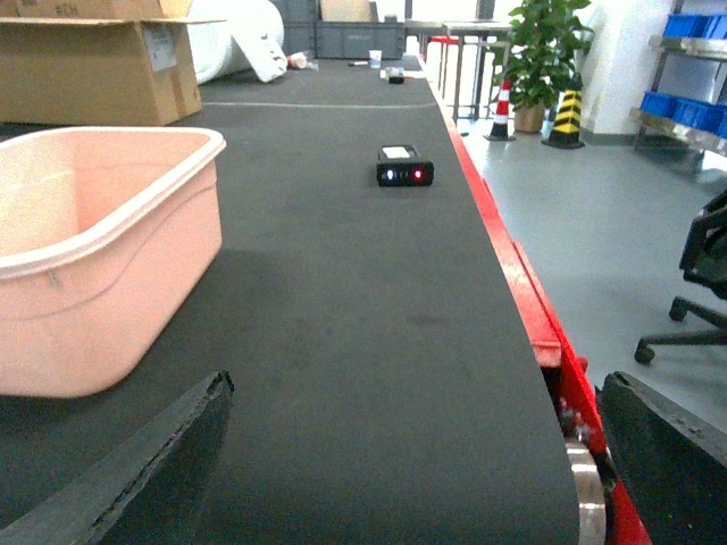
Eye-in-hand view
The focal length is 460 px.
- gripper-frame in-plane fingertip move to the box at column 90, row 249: Left: 190 millimetres and down: 55 millimetres.
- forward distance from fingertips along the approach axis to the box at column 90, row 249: 178 millimetres.
